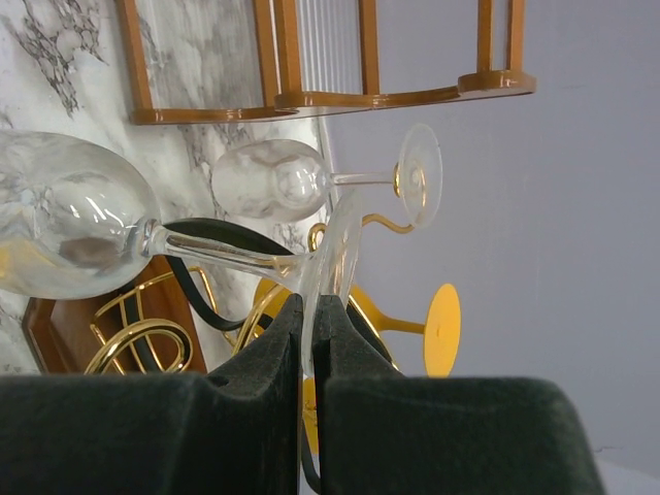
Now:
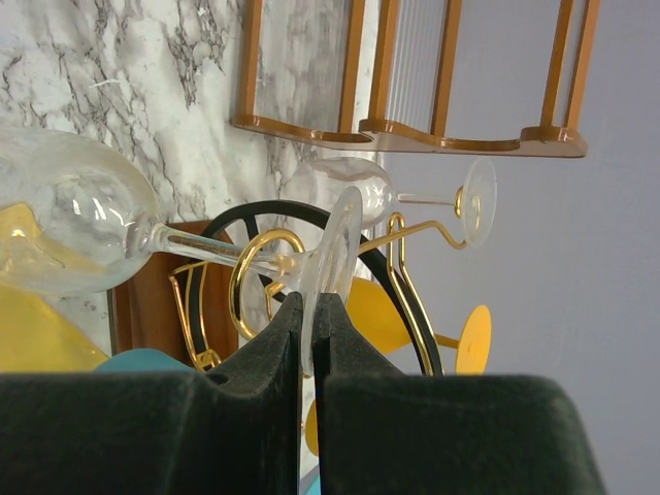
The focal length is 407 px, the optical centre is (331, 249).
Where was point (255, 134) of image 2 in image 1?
[165, 127]
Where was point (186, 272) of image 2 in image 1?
[116, 306]
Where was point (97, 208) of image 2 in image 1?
moved
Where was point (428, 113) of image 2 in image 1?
[356, 65]
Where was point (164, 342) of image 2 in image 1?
hidden
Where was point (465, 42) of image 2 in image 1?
out of view
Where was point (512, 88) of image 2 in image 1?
[447, 15]
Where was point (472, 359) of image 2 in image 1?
[442, 343]
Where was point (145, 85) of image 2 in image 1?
[4, 99]
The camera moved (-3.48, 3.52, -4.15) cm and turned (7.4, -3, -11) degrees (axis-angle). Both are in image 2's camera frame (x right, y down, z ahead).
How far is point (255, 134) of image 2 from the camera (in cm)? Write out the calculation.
Match in image 1: (165, 127)
Lens distortion: small
With the camera's turn undone = (165, 127) rotated by (-7.4, 3, 11) degrees = (214, 158)
Parallax in x = 214 − 255 = -41 px
Pixels from centre = 214 − 331 = -117 px
Depth = (focal length × move right − pixels from centre × move ahead) ÷ parallax = (407 × (-3.48) − (-117) × (-4.15)) ÷ (-41) = (-1416.36 − 485.55) ÷ (-41) = -1901.91 ÷ (-41) = 46.4 cm
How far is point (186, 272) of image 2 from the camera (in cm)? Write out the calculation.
Match in image 1: (116, 306)
Lens distortion: small
With the camera's turn undone = (116, 306) rotated by (-7.4, 3, 11) degrees = (127, 318)
Parallax in x = 127 − 186 = -59 px
Pixels from centre = 127 − 331 = -204 px
Depth = (focal length × move right − pixels from centre × move ahead) ÷ parallax = (407 × (-3.48) − (-204) × (-4.15)) ÷ (-59) = (-1416.36 − 846.6) ÷ (-59) = -2262.96 ÷ (-59) = 38.4 cm
